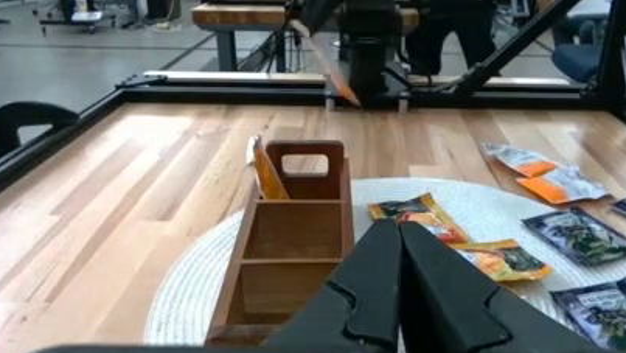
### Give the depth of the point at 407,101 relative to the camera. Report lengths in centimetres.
72.2

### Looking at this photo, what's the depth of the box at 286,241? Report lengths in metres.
0.386

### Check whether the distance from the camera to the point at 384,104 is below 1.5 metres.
Yes.

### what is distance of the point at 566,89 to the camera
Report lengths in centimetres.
71.9

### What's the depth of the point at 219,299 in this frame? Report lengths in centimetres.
27.6

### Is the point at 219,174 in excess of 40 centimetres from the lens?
Yes.

